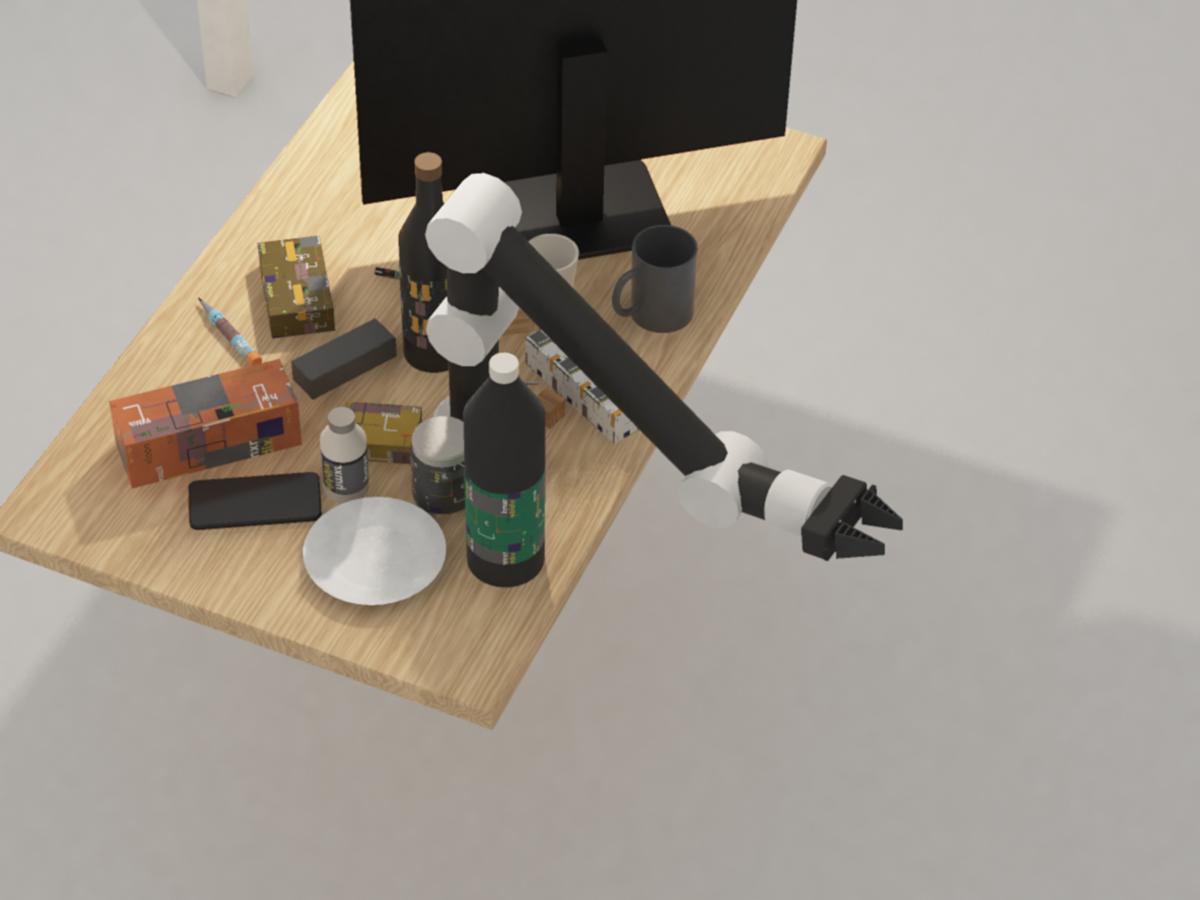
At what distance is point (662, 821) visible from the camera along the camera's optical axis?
11.859 feet

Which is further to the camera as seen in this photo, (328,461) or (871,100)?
(871,100)

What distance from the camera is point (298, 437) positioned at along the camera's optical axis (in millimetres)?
3170

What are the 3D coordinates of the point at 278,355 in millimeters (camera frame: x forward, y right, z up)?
(3281, -387, 114)

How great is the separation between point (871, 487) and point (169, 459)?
2.624 feet

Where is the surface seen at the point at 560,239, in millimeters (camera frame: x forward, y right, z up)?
(3306, -48, 255)

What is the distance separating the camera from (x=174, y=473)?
313.6cm

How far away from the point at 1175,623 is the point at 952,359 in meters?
0.589

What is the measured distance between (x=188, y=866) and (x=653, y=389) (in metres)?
1.016

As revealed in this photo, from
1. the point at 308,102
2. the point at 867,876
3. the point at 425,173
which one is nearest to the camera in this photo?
the point at 425,173

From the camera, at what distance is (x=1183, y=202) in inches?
176.26

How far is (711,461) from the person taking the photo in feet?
9.931

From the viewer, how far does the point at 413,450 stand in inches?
120.65

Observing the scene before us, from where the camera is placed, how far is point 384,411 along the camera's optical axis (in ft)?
10.428

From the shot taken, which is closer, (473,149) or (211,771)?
(473,149)

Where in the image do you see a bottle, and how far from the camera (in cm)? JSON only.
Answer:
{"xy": [344, 457], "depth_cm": 306.4}

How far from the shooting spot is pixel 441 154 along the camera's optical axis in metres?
3.327

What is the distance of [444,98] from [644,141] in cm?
27.9
